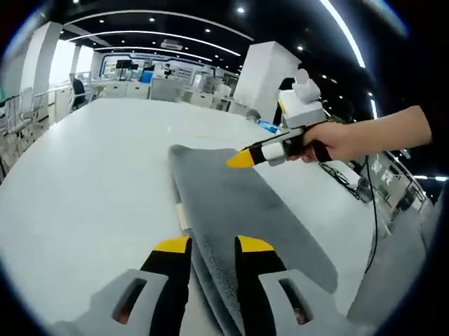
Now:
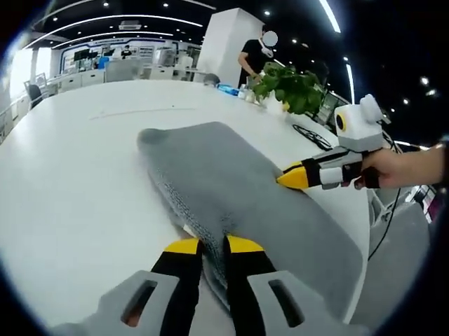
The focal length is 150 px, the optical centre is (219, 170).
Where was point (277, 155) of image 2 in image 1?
[307, 183]
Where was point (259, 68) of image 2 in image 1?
hidden
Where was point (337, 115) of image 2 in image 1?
moved
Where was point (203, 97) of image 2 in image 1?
[251, 133]
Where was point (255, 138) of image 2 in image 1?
[292, 170]
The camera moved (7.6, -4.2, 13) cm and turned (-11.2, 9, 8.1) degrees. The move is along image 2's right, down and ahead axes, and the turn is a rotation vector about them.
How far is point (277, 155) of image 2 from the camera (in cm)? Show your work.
Match in image 1: (307, 183)
Lens distortion: too large to triangulate
Estimated depth ≈ 31.2 cm
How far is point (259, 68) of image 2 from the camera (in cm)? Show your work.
Match in image 1: hidden, so can't triangulate
Estimated depth ≈ 125.4 cm
